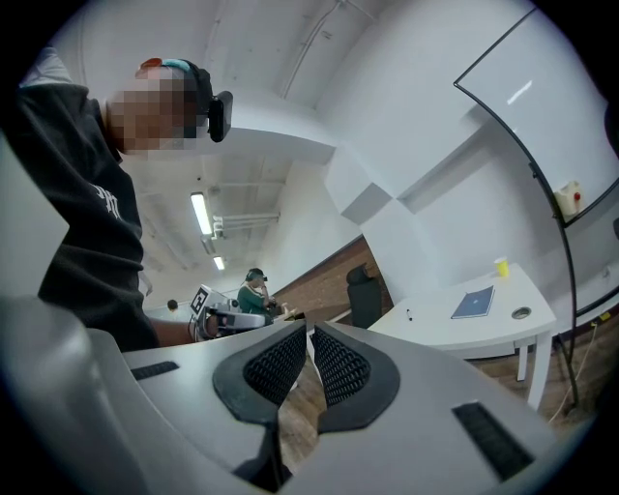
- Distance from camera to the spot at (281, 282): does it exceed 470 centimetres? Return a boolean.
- false
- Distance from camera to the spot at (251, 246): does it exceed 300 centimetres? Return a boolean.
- true
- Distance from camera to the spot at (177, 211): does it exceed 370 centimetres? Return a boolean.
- false
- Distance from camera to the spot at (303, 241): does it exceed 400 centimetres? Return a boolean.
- false
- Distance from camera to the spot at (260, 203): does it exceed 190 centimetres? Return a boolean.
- true
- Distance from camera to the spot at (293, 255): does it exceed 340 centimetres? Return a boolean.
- false
